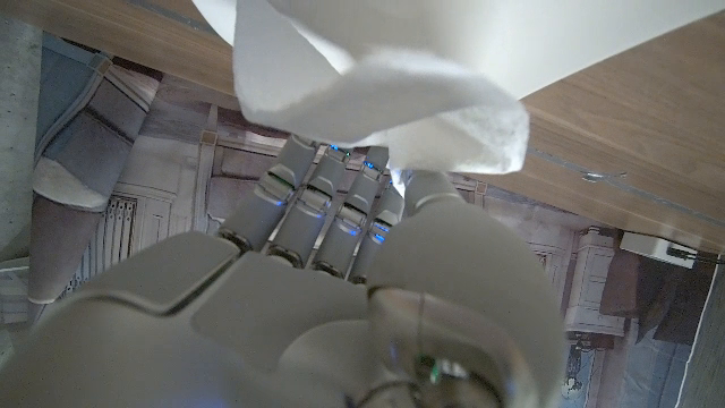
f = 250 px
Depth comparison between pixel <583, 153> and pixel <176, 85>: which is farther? pixel <176, 85>
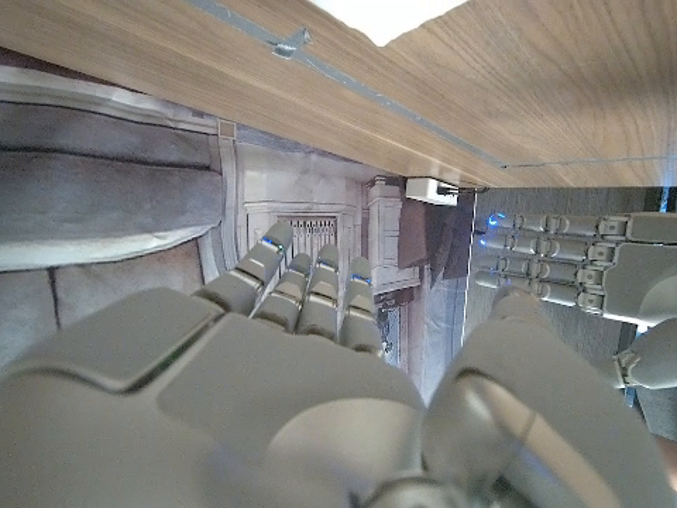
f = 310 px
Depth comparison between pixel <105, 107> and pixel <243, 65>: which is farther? pixel <105, 107>
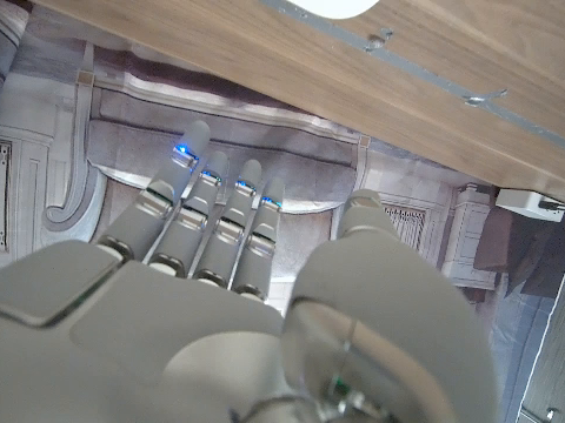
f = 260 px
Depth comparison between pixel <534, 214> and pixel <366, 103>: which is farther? pixel <534, 214>
